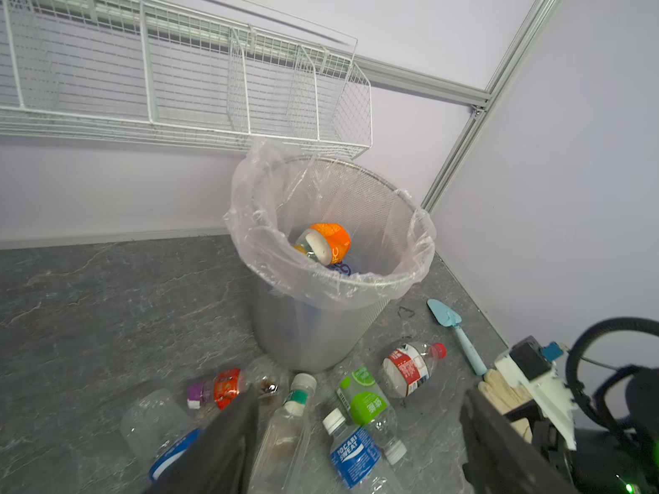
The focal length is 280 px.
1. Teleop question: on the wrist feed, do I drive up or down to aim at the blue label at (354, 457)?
Direction: down.
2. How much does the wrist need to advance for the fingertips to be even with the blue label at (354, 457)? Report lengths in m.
Around 0.173 meters to go.
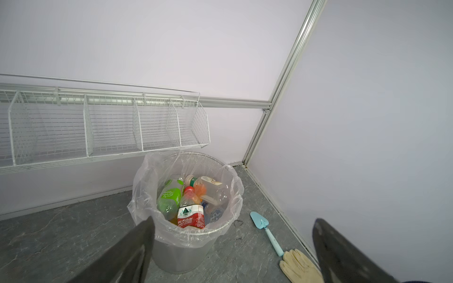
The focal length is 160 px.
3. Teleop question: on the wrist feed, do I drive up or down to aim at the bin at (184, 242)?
Direction: down.
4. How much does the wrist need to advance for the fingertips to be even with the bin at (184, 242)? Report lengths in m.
Around 0.147 meters to go.
